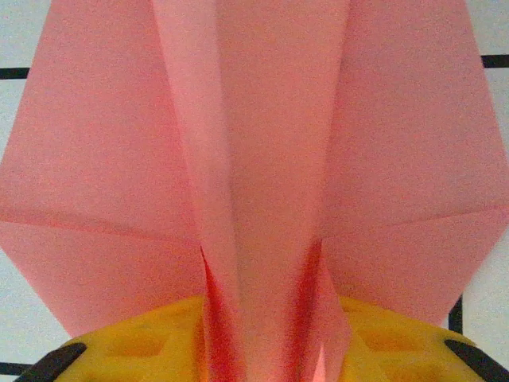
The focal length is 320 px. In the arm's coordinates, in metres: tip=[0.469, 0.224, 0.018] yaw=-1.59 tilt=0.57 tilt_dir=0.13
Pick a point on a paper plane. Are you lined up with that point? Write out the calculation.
Paper plane: at (254, 151)
Going straight down, the gripper lands at: (261, 310)
Offset right in the image: about 0.001 m
Offset up in the image: about 0.043 m
Image right, in the arm's axes = (cos(yaw), sin(yaw)) = (cos(-1.59), sin(-1.59)) = (-0.019, -1.000)
Image up, in the arm's axes = (-sin(yaw), cos(yaw)) = (1.000, -0.019)
Move = offset right * image right + offset up * image up = 0.001 * (-0.019, -1.000) + 0.043 * (1.000, -0.019) = (0.043, -0.002) m
New position = tip + move = (0.469, 0.224) + (0.043, -0.002) = (0.512, 0.222) m
Length of the move = sqrt(0.043^2 + (-0.002)^2) = 0.043 m
Lined up (within 0.02 m)? 0.043 >= 0.02, so no
